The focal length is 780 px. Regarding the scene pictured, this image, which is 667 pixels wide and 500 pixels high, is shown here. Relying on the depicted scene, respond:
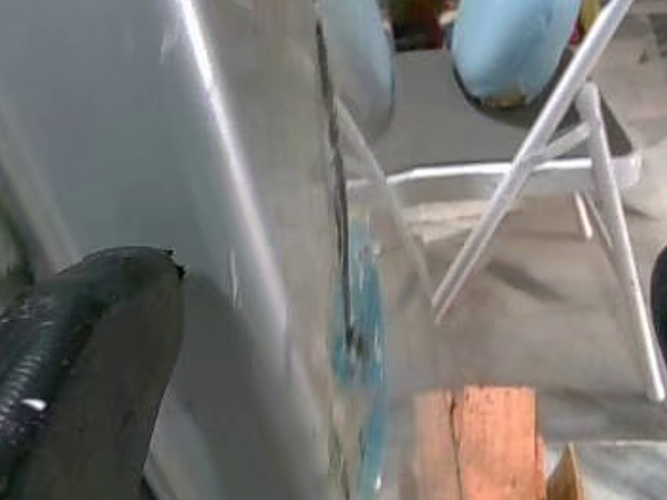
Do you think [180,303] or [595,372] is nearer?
[180,303]

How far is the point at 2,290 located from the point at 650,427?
1075mm

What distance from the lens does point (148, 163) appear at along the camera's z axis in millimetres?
96

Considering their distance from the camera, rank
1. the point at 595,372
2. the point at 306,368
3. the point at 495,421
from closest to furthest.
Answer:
the point at 306,368 < the point at 495,421 < the point at 595,372

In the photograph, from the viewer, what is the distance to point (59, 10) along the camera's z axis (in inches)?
3.44

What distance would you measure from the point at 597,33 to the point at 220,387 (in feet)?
2.451

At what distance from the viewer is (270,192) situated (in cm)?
11.0

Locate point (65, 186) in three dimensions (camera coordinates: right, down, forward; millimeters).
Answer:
(-34, -8, 100)

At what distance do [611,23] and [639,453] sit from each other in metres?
0.575

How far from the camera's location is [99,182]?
0.099 meters

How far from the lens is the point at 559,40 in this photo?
0.876 metres

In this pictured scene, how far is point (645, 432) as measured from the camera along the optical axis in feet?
3.391

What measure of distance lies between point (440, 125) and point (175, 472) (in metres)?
0.873

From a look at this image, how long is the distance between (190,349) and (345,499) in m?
0.048

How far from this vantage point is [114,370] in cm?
8.1

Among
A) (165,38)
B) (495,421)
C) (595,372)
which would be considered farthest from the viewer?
(595,372)

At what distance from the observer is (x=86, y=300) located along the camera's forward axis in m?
0.080

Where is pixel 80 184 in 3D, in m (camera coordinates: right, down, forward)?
(-0.032, -0.008, 0.099)

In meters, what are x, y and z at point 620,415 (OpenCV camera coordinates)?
(0.402, 0.232, 1.064)

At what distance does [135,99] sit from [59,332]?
0.031 metres

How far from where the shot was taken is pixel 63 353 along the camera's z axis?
72 millimetres

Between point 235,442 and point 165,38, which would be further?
point 235,442
